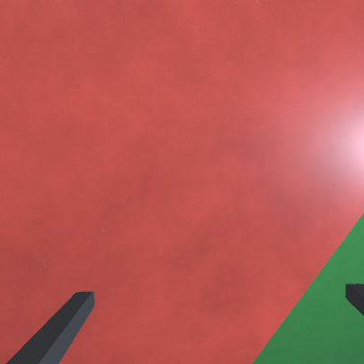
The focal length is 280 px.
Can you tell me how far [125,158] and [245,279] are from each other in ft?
0.45

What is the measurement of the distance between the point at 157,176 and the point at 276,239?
0.11m

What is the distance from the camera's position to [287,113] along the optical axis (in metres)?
0.20

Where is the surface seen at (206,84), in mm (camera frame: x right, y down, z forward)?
(16, -65, 185)

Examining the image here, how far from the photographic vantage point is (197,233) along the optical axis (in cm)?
20.9

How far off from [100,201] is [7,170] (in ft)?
0.19

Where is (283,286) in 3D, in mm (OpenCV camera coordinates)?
(88, 91, 236)

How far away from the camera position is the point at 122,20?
0.17 m

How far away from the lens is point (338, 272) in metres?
1.18

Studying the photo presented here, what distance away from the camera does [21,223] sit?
18.4 centimetres

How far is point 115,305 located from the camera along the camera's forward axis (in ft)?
0.69

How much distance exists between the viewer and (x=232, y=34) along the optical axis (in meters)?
0.18

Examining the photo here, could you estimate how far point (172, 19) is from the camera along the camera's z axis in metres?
0.17

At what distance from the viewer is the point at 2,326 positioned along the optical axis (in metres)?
0.20

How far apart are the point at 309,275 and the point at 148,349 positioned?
0.490 feet

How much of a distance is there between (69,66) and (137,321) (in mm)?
186

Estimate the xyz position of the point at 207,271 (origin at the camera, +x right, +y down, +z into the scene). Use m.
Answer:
(0.020, 0.071, 0.218)
